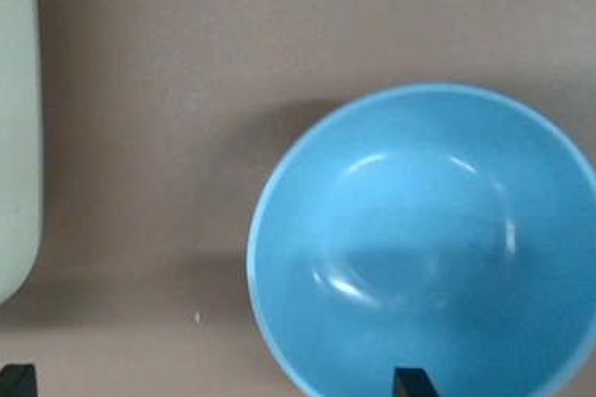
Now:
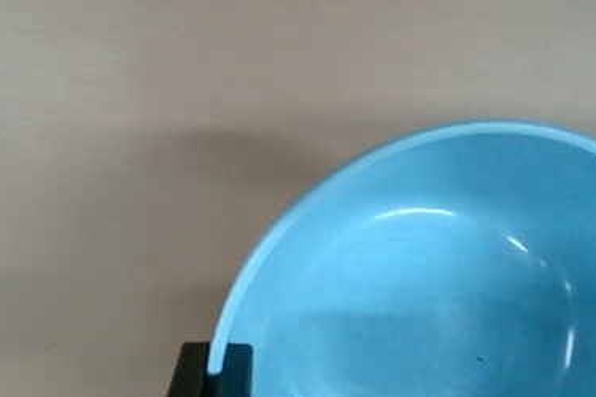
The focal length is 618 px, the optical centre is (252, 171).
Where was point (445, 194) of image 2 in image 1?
moved
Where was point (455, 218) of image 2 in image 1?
moved
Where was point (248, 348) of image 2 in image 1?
on the gripper
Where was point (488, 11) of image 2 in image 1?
out of view
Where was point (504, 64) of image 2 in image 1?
out of view
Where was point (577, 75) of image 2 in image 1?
out of view
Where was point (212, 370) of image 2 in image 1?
on the gripper
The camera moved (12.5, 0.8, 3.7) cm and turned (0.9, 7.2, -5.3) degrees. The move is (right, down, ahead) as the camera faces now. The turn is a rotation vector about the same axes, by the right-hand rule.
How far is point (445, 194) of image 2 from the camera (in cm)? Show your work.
In image 1: it moved, so can't triangulate
Estimated depth ≈ 17.8 cm
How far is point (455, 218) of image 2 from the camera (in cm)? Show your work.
In image 1: it moved, so can't triangulate
Estimated depth ≈ 18.3 cm
